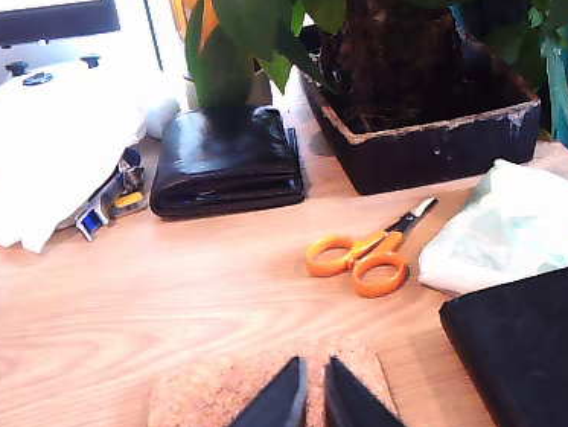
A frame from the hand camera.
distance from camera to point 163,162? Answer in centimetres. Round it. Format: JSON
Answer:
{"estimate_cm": 45}
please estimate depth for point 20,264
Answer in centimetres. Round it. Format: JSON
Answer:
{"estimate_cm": 41}
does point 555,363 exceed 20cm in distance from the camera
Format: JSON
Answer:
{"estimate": true}
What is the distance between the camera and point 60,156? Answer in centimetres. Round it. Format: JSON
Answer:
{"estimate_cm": 44}
